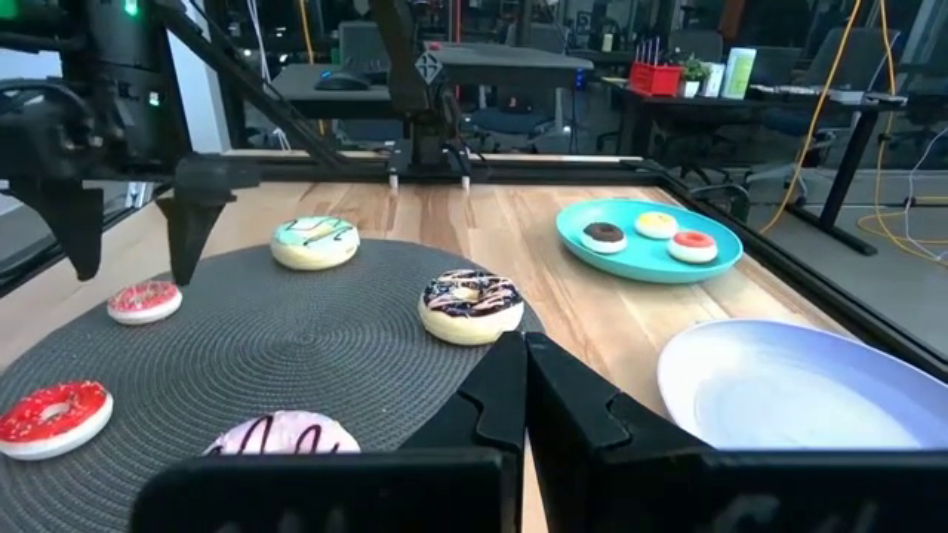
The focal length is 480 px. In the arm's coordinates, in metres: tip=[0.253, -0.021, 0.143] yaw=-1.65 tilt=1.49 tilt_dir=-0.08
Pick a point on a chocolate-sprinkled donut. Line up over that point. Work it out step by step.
Chocolate-sprinkled donut: pixel (473, 302)
Where the gripper would land: below the picture
Gap right in the picture ~ -0.015 m
Gap up in the picture ~ 0.243 m
Picture right, in the arm's axes = (cos(yaw), sin(yaw)) = (cos(-1.65), sin(-1.65)) = (-0.079, -0.997)
Picture up, in the arm's axes = (-sin(yaw), cos(yaw)) = (0.997, -0.079)
Move = gap right * picture right + gap up * picture up = -0.015 * (-0.079, -0.997) + 0.243 * (0.997, -0.079) = (0.243, -0.004) m
Goal = tip + move = (0.253, -0.021) + (0.243, -0.004) = (0.496, -0.025) m
Distance to move = sqrt(0.243**2 + (-0.004)**2) = 0.243 m
Lined up to begin with (within 0.02 m)? 0.243 >= 0.02, so no
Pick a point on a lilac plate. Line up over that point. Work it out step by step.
Lilac plate: pixel (815, 393)
Where the gripper would land: below the picture
Gap right in the picture ~ 0.233 m
Gap up in the picture ~ 0.182 m
Picture right, in the arm's axes = (cos(yaw), sin(yaw)) = (cos(-1.65), sin(-1.65)) = (-0.079, -0.997)
Picture up, in the arm's axes = (-sin(yaw), cos(yaw)) = (0.997, -0.079)
Move = gap right * picture right + gap up * picture up = 0.233 * (-0.079, -0.997) + 0.182 * (0.997, -0.079) = (0.163, -0.247) m
Goal = tip + move = (0.253, -0.021) + (0.163, -0.247) = (0.416, -0.268) m
Distance to move = sqrt(0.163**2 + (-0.247)**2) = 0.296 m
Lined up to begin with (within 0.02 m)? 0.296 >= 0.02, so no
